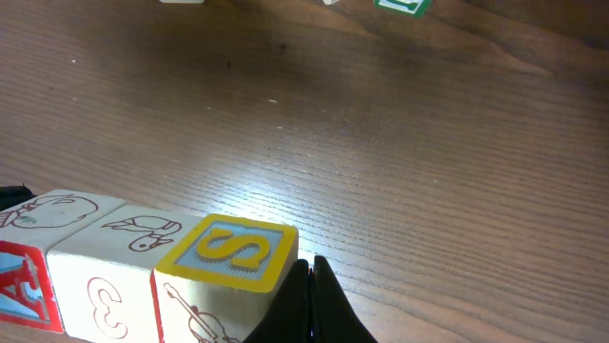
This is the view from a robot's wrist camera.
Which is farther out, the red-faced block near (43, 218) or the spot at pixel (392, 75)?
the spot at pixel (392, 75)
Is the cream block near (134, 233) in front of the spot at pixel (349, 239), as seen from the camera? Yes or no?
yes
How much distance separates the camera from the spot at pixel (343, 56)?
19.2 cm
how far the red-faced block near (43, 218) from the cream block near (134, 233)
3.0 cm
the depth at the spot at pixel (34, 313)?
8.5 cm
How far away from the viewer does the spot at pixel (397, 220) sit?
20.2 cm
